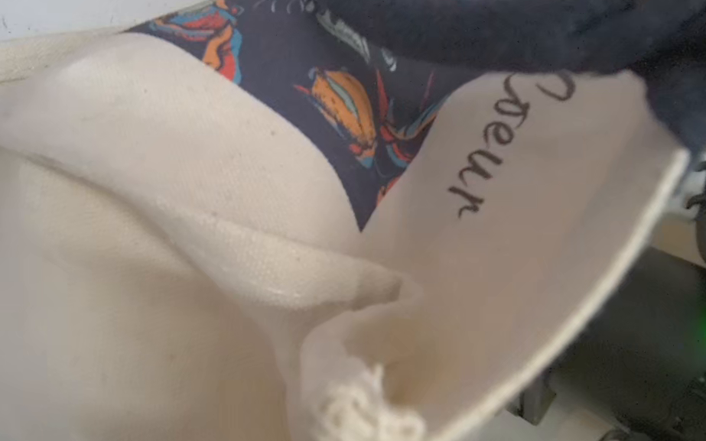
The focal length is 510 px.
What's the camera depth reading for point (662, 431)?
A: 1507 millimeters B: 716 millimeters C: 161 millimeters D: 340 millimeters
=> C: 161 millimeters
Find the real distance, not the image one, between point (662, 431) and point (691, 345).
A: 43 millimeters B: 24 millimeters C: 77 millimeters
=> B: 24 millimeters
I want to know how far point (600, 439) is from the camera.
A: 679 millimeters B: 181 millimeters C: 94 millimeters D: 351 millimeters
=> B: 181 millimeters
